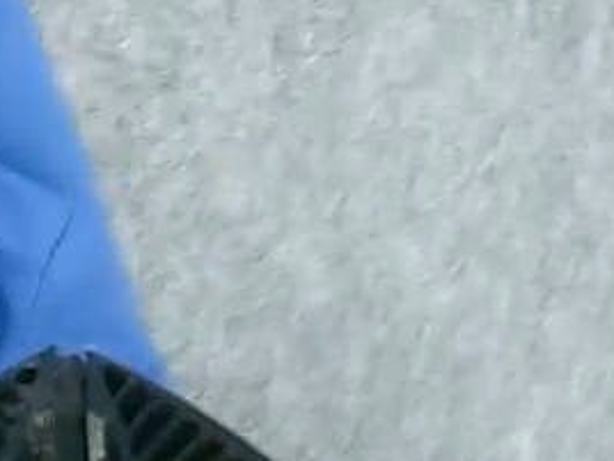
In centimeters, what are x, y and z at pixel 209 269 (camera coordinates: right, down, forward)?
(-2.6, 1.0, 27.8)

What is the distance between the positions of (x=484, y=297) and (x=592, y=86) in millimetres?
71

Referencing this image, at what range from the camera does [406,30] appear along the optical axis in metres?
0.30

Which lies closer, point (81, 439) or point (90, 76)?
point (81, 439)

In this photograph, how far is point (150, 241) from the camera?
268mm

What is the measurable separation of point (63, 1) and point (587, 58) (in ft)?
0.53

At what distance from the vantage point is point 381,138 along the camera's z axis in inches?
11.72

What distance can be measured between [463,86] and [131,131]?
0.10 metres

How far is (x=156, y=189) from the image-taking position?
0.27 metres

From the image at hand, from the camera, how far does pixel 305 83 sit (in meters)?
0.28

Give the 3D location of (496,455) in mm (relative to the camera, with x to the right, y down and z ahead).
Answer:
(58, 69, 334)

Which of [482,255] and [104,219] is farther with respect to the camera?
[482,255]

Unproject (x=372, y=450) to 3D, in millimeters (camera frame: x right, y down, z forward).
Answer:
(19, 65, 312)

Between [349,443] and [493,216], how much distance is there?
79 millimetres

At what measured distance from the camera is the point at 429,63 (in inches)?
11.85

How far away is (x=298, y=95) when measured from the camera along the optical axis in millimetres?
282

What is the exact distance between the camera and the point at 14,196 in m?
0.23

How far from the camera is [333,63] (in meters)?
0.29

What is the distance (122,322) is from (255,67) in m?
0.08

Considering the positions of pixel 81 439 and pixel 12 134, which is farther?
pixel 12 134

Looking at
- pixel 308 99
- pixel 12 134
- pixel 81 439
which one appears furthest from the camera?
pixel 308 99

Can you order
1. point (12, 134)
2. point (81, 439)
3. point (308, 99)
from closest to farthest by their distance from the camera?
1. point (81, 439)
2. point (12, 134)
3. point (308, 99)

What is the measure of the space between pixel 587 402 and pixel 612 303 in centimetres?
3.2
